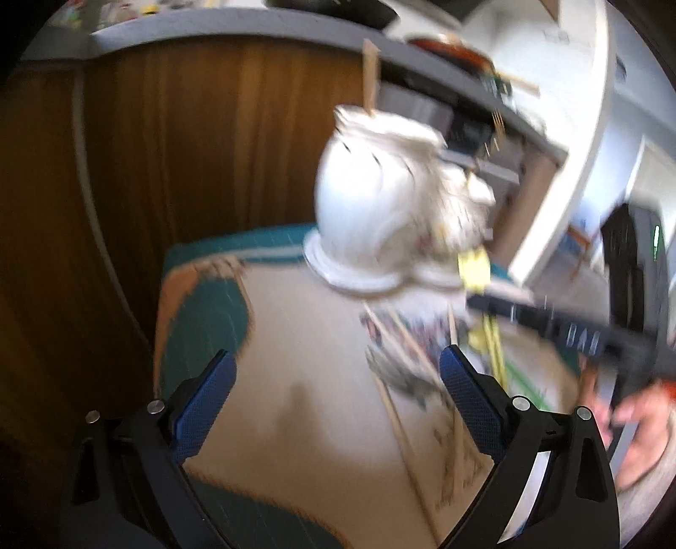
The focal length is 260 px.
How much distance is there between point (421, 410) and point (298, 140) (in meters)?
0.399

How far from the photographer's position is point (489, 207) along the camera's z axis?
213 millimetres

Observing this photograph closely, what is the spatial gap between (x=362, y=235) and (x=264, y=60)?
1.012 feet

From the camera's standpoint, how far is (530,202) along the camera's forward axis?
2.748ft

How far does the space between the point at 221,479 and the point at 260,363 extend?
0.287ft

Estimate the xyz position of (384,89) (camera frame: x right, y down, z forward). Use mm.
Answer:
(81, -329, 359)

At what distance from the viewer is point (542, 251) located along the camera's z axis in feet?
3.156

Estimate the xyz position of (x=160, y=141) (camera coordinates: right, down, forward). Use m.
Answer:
(-0.256, -0.198, 0.270)

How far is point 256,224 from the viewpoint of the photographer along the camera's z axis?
44.3 cm

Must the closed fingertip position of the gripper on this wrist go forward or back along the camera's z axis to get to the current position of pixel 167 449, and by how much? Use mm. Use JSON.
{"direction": "back", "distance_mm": 85}

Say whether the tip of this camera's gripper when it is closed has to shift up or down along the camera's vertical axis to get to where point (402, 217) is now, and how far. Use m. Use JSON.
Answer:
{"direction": "up", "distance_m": 0.079}

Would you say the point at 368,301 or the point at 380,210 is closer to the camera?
the point at 380,210

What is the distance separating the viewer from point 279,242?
0.277m

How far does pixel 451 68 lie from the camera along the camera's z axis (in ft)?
1.092

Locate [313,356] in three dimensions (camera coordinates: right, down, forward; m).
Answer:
(-0.018, 0.057, 0.186)

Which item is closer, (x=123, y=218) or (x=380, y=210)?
(x=380, y=210)

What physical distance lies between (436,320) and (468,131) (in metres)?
0.510

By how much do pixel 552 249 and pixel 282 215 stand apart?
1395 mm

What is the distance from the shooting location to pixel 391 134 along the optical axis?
0.146 meters

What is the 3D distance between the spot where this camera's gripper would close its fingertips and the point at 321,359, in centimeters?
6.2

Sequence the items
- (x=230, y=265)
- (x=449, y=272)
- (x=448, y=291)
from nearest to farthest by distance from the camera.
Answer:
(x=230, y=265)
(x=449, y=272)
(x=448, y=291)

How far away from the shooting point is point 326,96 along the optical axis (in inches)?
13.28

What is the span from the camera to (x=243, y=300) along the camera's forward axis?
0.683 feet

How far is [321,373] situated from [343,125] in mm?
177

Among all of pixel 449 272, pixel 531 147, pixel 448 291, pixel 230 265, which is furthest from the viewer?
pixel 531 147

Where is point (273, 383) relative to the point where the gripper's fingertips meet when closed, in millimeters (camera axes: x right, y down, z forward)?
(-43, 36, 32)

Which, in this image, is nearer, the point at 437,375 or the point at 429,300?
the point at 437,375
